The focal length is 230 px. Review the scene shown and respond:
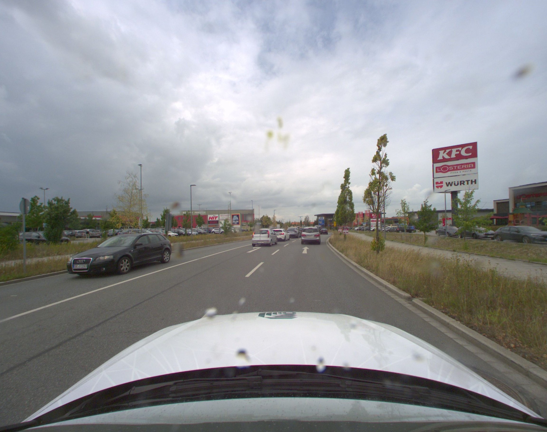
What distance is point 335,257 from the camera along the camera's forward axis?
1153cm

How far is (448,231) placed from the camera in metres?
29.9

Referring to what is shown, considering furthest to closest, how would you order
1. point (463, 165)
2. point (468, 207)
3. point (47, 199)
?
point (463, 165) → point (47, 199) → point (468, 207)

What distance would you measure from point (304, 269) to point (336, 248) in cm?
796

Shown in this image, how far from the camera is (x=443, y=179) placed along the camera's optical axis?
54405mm

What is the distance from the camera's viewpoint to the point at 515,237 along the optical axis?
19.3 meters

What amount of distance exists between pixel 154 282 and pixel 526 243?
83.8 ft

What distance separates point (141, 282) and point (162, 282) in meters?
0.63

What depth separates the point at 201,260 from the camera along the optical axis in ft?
36.4

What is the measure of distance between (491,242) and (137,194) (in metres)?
33.9

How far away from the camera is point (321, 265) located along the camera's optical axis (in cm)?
923

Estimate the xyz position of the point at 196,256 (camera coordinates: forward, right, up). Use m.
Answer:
(12.80, -4.30, -2.27)

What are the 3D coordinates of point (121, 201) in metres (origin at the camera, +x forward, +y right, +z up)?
(22.11, -14.46, 1.32)

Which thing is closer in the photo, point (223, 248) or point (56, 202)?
point (223, 248)

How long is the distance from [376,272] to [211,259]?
7.66 meters

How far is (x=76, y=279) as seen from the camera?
7.40m

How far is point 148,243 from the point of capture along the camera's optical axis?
30.9 ft

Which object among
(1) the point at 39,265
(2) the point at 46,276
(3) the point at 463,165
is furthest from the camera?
(3) the point at 463,165

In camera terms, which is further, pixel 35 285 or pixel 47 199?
pixel 47 199

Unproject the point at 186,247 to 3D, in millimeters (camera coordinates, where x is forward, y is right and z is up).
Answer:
(18985, -7172, -2619)

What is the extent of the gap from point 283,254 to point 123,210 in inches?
692

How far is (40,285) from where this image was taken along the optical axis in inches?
263

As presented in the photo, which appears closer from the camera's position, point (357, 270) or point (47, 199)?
point (357, 270)
